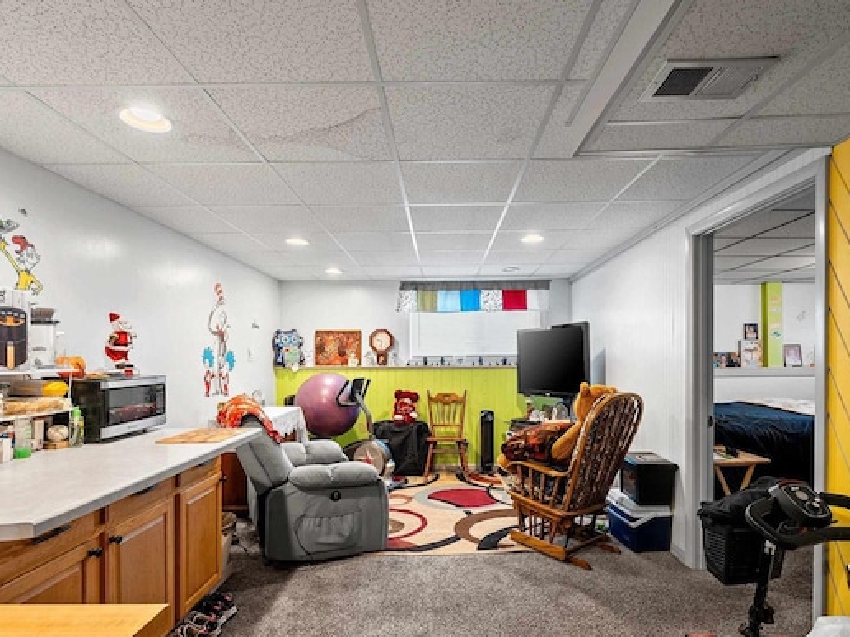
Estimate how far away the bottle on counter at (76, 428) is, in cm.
231.4
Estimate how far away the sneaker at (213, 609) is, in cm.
245.5
